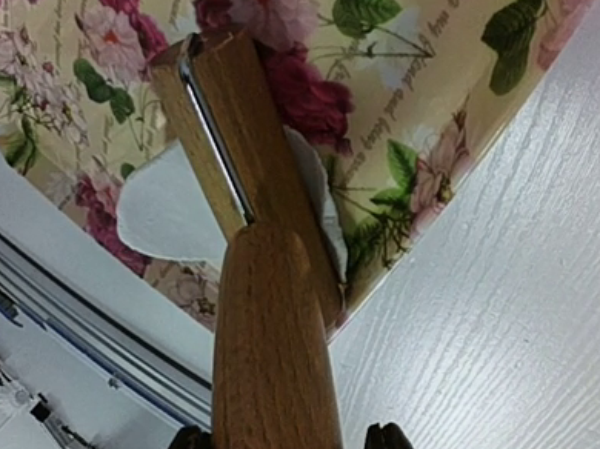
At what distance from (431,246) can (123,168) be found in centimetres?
12.6

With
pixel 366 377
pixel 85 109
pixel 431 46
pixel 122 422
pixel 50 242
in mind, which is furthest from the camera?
pixel 122 422

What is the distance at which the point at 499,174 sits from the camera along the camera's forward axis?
0.131 m

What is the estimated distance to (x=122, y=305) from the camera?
0.322 meters

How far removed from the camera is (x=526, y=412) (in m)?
0.191

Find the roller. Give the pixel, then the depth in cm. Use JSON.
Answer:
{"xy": [243, 162], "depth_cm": 12.8}

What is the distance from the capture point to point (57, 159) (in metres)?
0.235

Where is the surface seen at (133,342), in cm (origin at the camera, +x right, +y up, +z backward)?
(-11.5, -8.3, -35.2)

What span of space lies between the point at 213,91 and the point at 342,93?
0.034 meters

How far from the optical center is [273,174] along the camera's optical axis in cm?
13.5

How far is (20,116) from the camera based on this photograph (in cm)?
22.8

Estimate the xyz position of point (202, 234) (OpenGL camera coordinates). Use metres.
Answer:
(-0.031, -0.003, -0.169)

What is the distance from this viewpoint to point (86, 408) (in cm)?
59.1

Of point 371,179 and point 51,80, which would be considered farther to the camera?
point 51,80

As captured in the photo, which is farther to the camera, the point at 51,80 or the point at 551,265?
the point at 51,80

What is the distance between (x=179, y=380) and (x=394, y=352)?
186 millimetres

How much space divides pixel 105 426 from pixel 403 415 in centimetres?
50.0

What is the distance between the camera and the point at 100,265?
297mm
